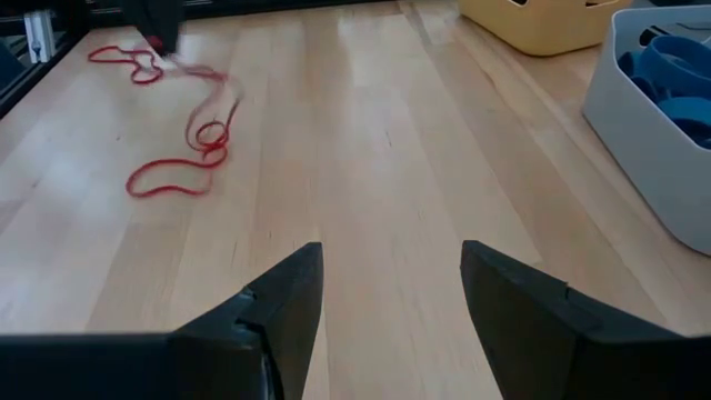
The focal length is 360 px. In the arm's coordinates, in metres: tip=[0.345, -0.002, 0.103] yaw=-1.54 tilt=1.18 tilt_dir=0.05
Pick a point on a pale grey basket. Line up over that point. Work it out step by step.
Pale grey basket: pixel (664, 162)
Spot straight below the gripper: (387, 390)
Gap right in the image ≈ 0.188 m
Gap up in the image ≈ 0.120 m
Image right, in the arm's axes = (cos(yaw), sin(yaw)) = (cos(-1.54), sin(-1.54)) = (0.031, -1.000)
Image up, in the arm's axes = (-sin(yaw), cos(yaw)) = (1.000, 0.031)
Move = gap right × image right + gap up × image up = 0.188 × (0.031, -1.000) + 0.120 × (1.000, 0.031) = (0.126, -0.184) m
New position = tip + move = (0.345, -0.002) + (0.126, -0.184) = (0.471, -0.186) m
Distance to move = √(0.126² + (-0.184)²) = 0.223 m
Lined up already (within 0.02 m)? 0.223 ≥ 0.02, so no
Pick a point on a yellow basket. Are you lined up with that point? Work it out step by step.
Yellow basket: pixel (547, 27)
Spot straight below the gripper: (387, 390)
Gap right in the image ≈ 0.189 m
Gap up in the image ≈ 0.333 m
Image right, in the arm's axes = (cos(yaw), sin(yaw)) = (cos(-1.54), sin(-1.54)) = (0.031, -1.000)
Image up, in the arm's axes = (-sin(yaw), cos(yaw)) = (1.000, 0.031)
Move = gap right × image right + gap up × image up = 0.189 × (0.031, -1.000) + 0.333 × (1.000, 0.031) = (0.339, -0.179) m
New position = tip + move = (0.345, -0.002) + (0.339, -0.179) = (0.684, -0.181) m
Distance to move = √(0.339² + (-0.179)²) = 0.383 m
Lined up (within 0.02 m)? 0.383 ≥ 0.02, so no
